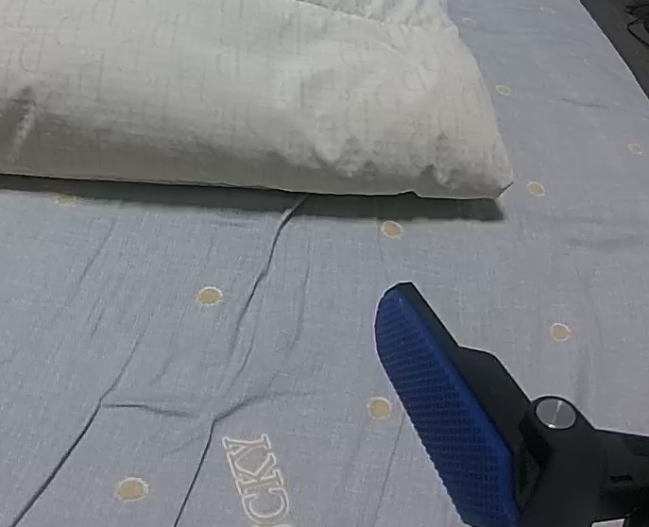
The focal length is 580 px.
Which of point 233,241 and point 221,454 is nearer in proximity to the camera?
point 221,454

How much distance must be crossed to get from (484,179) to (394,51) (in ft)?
0.304

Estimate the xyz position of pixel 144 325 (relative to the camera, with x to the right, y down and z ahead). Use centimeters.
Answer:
(-8.6, 3.2, 27.3)

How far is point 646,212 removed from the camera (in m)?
0.374

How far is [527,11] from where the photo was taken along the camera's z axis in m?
0.554

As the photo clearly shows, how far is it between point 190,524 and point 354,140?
0.206 m

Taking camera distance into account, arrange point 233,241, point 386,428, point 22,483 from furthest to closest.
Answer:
point 233,241, point 386,428, point 22,483

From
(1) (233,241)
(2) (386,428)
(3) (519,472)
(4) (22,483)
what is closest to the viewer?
(3) (519,472)

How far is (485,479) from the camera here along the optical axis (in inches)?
3.14

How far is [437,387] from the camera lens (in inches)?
3.88

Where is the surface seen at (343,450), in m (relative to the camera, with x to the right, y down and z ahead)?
(0.012, 0.084, 0.252)

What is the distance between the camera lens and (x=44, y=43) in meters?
0.262

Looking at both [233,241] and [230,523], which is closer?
[230,523]

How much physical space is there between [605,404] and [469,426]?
0.779 ft

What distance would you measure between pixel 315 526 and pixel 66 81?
249 millimetres

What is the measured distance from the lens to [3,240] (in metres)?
0.281

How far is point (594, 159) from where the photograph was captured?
40.9 cm

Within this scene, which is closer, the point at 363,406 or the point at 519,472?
the point at 519,472

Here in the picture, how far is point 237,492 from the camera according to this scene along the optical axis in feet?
0.767

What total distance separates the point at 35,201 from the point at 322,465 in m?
0.215

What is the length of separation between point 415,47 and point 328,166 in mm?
99

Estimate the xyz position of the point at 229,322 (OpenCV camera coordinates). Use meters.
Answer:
(-0.046, 0.029, 0.284)

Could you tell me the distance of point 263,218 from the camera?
0.328 meters
